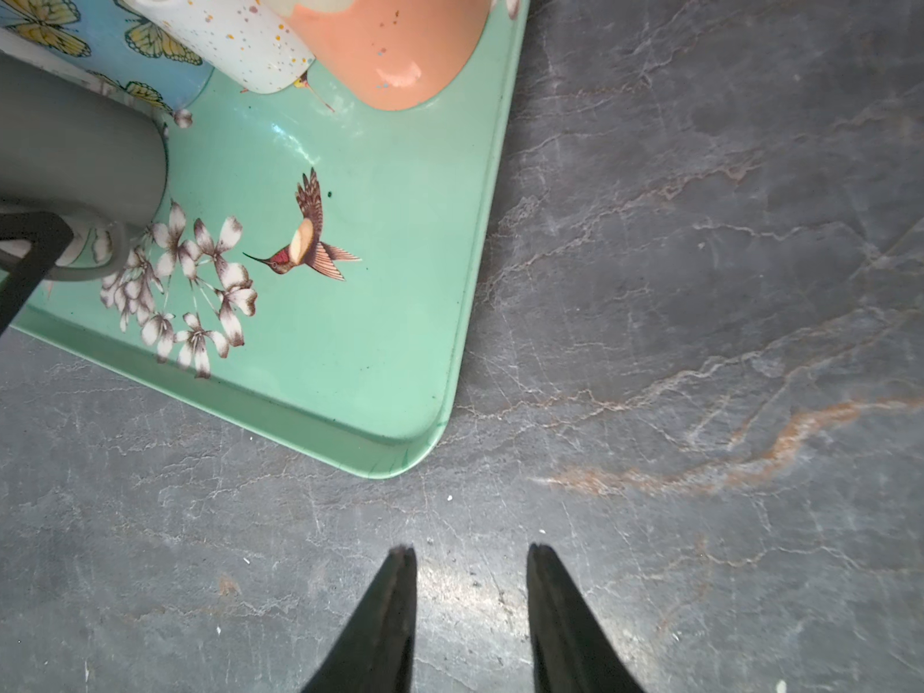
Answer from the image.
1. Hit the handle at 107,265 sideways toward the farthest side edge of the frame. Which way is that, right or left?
right
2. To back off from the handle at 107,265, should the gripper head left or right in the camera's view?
right
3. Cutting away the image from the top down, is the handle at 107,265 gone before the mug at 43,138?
no
